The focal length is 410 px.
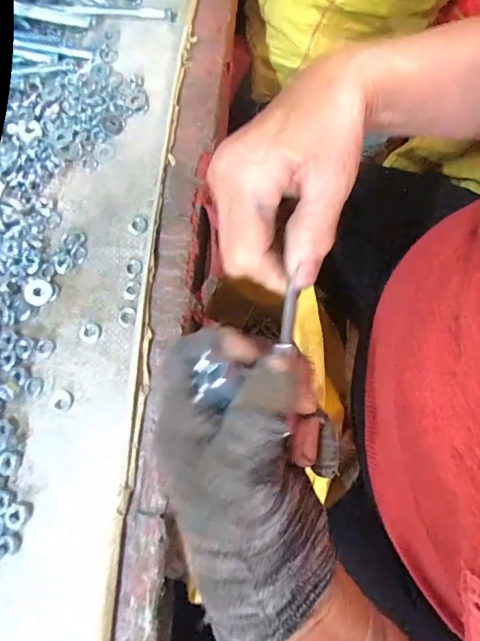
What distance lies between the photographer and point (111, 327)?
0.33m

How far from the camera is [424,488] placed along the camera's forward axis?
0.804ft

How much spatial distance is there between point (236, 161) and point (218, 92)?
0.21 meters

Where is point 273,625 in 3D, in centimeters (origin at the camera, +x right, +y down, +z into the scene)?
(1.7, 12.1, 19.0)

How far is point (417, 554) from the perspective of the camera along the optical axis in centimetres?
27.1

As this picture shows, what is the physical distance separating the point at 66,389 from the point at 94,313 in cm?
5.7

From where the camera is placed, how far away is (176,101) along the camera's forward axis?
33.8 centimetres

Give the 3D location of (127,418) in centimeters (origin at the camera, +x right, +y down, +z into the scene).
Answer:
(-7.5, 6.4, 32.4)

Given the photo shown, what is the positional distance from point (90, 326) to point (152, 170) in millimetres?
133

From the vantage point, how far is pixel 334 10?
1.170ft

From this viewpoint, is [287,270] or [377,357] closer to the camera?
[287,270]

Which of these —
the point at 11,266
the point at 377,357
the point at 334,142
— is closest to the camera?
the point at 334,142

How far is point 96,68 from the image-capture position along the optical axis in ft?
1.15

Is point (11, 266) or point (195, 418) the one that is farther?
point (11, 266)

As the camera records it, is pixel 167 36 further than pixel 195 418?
Yes

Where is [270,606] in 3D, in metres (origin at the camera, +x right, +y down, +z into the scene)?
(0.016, 0.113, 0.188)

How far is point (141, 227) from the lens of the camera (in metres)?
0.33

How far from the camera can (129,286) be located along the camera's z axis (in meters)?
0.33

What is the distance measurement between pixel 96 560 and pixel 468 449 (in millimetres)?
249

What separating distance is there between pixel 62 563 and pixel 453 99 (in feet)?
1.32

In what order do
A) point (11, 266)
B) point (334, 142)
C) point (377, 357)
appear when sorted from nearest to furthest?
point (334, 142) → point (377, 357) → point (11, 266)

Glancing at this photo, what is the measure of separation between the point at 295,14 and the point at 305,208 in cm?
33.6

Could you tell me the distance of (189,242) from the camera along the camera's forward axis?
0.33 metres
